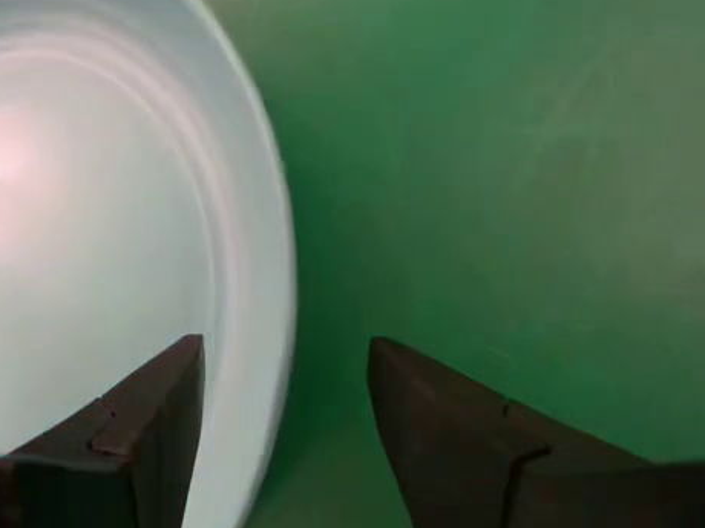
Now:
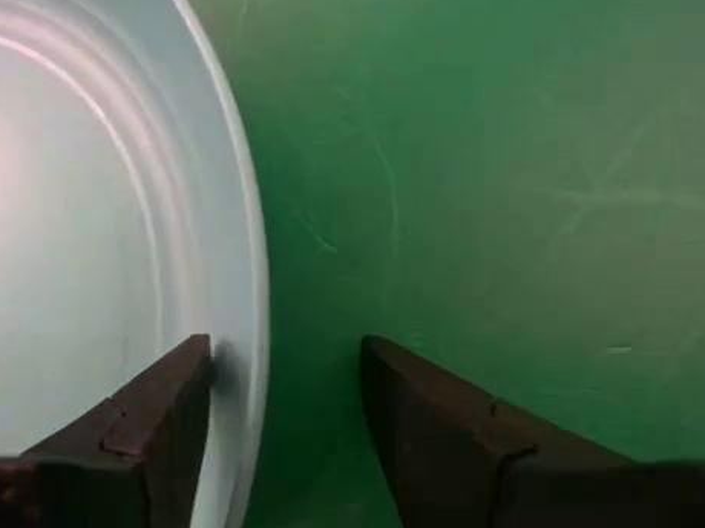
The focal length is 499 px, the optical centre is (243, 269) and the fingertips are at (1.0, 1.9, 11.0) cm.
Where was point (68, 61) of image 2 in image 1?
[121, 71]
